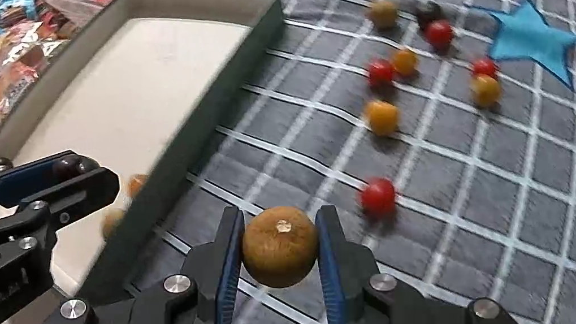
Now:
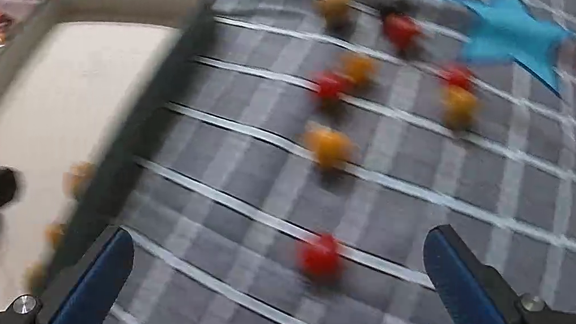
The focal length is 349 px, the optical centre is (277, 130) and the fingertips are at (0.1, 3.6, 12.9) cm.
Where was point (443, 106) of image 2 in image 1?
[473, 92]
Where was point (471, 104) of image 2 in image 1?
[495, 91]
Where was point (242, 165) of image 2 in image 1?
[310, 131]
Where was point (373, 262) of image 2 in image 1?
[422, 208]
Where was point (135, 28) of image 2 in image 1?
[208, 24]
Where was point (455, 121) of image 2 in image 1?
[483, 104]
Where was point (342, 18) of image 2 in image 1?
[387, 22]
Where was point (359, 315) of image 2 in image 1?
[411, 251]
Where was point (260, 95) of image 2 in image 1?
[321, 79]
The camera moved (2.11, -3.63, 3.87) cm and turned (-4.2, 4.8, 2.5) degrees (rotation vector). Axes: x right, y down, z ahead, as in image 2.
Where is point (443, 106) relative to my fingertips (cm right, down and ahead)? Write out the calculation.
Same point in image 1: (473, 92)
Lens distortion: too large to triangulate
Depth ≈ 19.4 cm
Right of the camera ≈ 10.1 cm
Down from the camera ≈ -1.5 cm
From the fingertips = (right, down, depth) - fingertips = (10.1, -1.5, 19.4) - (0.1, 3.6, 12.9) = (10.0, -5.1, 6.5) cm
Is that point where the fingertips would close? no
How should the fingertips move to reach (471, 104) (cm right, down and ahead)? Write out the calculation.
Same point in image 1: (495, 91)
Lens distortion: too large to triangulate
Depth ≈ 17.4 cm
Right of the camera ≈ 10.9 cm
Down from the camera ≈ -1.5 cm
From the fingertips = (right, down, depth) - fingertips = (10.9, -1.5, 17.4) - (0.1, 3.6, 12.9) = (10.8, -5.1, 4.5) cm
Is that point where the fingertips would close? no
